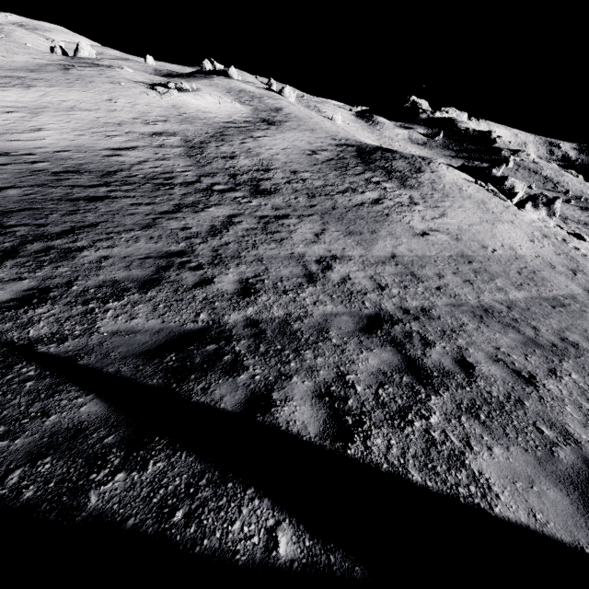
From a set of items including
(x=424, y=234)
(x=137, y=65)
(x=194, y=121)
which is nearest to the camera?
(x=424, y=234)

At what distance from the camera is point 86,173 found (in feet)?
48.8

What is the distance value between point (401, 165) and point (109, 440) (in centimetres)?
3124

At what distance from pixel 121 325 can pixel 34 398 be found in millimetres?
1881

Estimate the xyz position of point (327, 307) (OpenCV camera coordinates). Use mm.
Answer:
(783, 320, 7062)

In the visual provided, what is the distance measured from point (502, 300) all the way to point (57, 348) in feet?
38.5

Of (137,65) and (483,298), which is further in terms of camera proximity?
(137,65)

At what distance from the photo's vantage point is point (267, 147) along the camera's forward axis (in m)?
27.3

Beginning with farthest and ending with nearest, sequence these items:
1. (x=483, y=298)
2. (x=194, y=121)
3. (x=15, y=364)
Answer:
1. (x=194, y=121)
2. (x=483, y=298)
3. (x=15, y=364)

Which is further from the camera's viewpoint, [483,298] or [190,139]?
[190,139]

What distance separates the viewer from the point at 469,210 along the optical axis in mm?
20953

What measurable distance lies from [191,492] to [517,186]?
1470 inches

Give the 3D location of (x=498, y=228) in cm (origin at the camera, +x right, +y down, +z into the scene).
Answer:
(1283, -414, 1853)

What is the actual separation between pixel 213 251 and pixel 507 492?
8295mm

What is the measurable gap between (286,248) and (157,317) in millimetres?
5757

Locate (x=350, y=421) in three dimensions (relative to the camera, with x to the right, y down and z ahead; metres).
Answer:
(0.70, 1.59, 3.70)

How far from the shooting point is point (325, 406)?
12.7 feet

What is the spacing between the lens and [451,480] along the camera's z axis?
316 centimetres

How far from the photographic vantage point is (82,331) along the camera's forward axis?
4.84 meters

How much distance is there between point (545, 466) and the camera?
3613mm

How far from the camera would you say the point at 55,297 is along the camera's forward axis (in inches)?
219

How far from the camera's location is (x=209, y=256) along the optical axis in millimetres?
8664

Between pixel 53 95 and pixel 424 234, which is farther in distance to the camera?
pixel 53 95
